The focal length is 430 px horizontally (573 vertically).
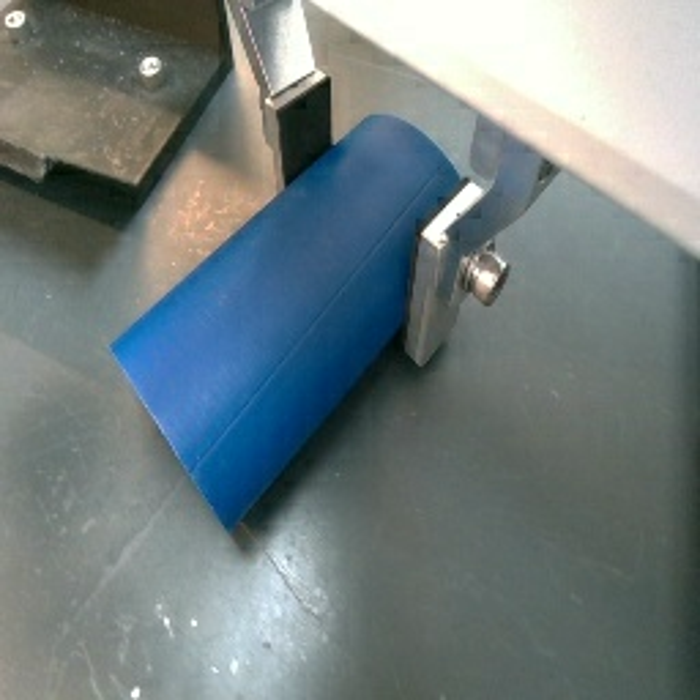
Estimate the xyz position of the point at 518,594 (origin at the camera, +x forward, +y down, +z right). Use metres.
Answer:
(0.114, 0.049, 0.047)

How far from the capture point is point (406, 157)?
0.126 metres

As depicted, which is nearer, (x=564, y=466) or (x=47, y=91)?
(x=564, y=466)

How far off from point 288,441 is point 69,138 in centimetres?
14.4

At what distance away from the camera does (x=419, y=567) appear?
0.116 metres

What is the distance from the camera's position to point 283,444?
0.357ft

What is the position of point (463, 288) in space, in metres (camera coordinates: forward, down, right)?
(0.114, -0.012, 0.032)

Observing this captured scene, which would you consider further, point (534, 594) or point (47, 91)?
point (47, 91)

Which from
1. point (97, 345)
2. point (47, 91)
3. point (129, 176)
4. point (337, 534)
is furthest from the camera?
point (47, 91)

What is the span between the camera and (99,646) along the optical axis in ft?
0.357

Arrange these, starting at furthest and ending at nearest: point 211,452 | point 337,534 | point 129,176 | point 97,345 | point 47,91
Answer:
point 47,91 → point 129,176 → point 97,345 → point 337,534 → point 211,452

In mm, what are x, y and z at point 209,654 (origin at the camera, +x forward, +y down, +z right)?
(108, 59, -34)

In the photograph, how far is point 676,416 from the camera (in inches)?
5.27

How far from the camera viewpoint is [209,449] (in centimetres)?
9.6

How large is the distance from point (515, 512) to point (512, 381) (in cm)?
3.3

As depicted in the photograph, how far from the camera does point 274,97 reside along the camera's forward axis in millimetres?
127

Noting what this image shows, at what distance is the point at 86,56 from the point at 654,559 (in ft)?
0.868

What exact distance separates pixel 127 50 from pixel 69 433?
142 mm

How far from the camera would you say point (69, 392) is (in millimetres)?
137

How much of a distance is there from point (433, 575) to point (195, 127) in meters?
0.166

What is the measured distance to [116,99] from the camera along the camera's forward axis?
184mm

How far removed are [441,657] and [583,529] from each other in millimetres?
50

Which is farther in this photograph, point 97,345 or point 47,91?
point 47,91
